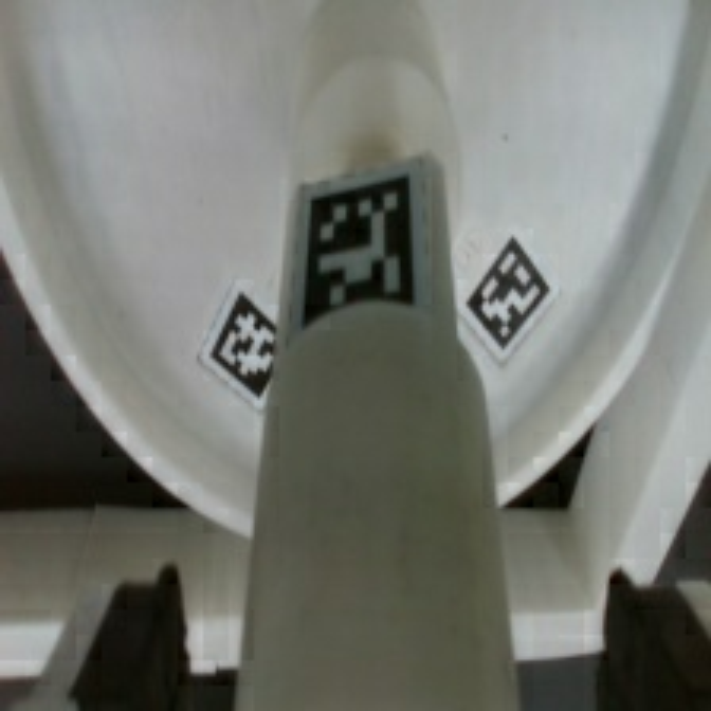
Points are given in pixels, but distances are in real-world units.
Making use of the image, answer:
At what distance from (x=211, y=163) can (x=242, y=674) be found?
9.6cm

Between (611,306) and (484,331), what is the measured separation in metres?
0.041

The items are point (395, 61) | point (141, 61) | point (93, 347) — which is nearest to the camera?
point (395, 61)

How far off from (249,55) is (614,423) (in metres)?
0.148

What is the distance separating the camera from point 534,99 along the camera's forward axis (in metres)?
0.142

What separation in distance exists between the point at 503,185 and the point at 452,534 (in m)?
0.098

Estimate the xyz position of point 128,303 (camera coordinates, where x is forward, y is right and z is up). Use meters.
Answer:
(0.161, -0.074, 0.008)

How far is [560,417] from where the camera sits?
0.583 feet

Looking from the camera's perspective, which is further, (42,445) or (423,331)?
(42,445)

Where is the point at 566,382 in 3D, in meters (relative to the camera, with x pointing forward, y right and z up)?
(0.177, 0.073, -0.007)

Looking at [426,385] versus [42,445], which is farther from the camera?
[42,445]

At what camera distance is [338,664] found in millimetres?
60

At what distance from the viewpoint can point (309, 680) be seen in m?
0.061

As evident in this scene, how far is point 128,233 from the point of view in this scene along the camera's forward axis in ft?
0.498

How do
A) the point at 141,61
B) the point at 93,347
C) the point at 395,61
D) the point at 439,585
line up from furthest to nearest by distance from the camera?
the point at 93,347 → the point at 141,61 → the point at 395,61 → the point at 439,585

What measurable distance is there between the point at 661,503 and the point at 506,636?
0.134 meters

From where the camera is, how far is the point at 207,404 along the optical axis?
181 mm

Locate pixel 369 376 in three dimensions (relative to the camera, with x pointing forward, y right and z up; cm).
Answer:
(7.6, 0.1, -0.2)

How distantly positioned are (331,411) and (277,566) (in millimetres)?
15

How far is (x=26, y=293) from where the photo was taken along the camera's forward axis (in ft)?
0.464

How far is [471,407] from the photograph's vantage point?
82 millimetres

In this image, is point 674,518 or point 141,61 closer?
point 141,61

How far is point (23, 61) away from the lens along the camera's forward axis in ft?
0.425
